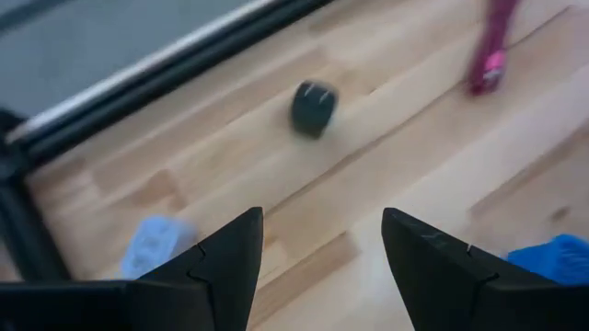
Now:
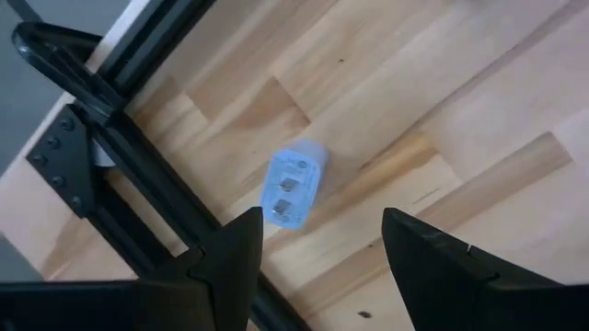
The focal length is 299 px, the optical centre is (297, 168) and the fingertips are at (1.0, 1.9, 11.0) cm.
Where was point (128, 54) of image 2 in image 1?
[50, 133]
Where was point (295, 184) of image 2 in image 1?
[158, 243]
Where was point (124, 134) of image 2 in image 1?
[15, 194]
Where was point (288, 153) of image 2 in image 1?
[161, 220]
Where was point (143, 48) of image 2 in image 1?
[65, 131]
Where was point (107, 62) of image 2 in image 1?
[27, 136]
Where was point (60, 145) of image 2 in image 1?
out of view
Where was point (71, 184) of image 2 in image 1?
out of view
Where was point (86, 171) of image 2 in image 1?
out of view
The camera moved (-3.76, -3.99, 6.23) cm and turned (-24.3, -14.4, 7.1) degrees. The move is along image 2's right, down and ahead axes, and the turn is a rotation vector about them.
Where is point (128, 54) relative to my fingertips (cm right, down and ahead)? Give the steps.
Match in image 1: (50, 133)
Lens distortion: small, but there's too little parallax to triangulate reliably
Depth by eye ≈ 18.9 cm
Right of the camera ≈ -10.8 cm
Down from the camera ≈ -7.3 cm
From the fingertips = (right, down, depth) - fingertips = (-10.8, -7.3, 18.9) - (1.0, 1.9, 11.0) = (-11.8, -9.2, 7.9) cm
Between the fingers? no
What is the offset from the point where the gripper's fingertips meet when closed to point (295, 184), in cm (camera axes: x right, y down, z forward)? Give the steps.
Match in image 1: (158, 243)
Lens distortion: small
With the camera's turn undone = (158, 243) rotated by (24.3, 14.4, -7.1) degrees = (246, 124)
Disparity in y = 124 - 184 = -60 px
Pixels from centre = 124 - 168 = -44 px
Depth = (focal length × move down - pixels from centre × move ahead) / disparity = (299 × (-3.99) - (-44) × 6.23) / (-60) = (-1193.01 - (-274.12)) / (-60) = -918.89 / (-60) = 15.3 cm
Right of the camera = (x - centre x) × depth / focal length = (295 - 297) × 15.3 / 299 = -0.1 cm
Down from the camera = (y - centre y) × depth / focal length = (184 - 168) × 15.3 / 299 = 0.8 cm
From the fingertips = (right, down, depth) - fingertips = (-0.1, 0.8, 15.3) - (1.0, 1.9, 11.0) = (-1.1, -1.1, 4.3) cm
Between the fingers? no
